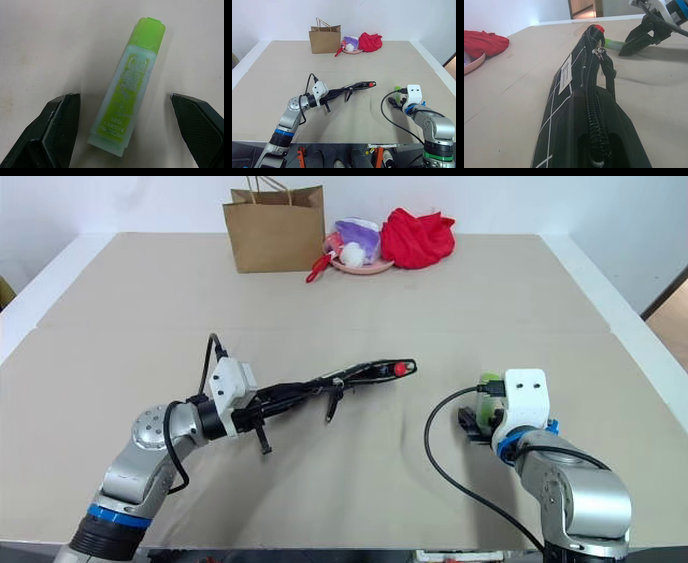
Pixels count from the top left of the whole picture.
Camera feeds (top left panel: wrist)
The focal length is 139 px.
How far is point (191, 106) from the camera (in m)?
0.075
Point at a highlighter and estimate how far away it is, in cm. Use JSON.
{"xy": [136, 70], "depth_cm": 9.4}
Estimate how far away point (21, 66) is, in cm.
10.6
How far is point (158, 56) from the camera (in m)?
0.112
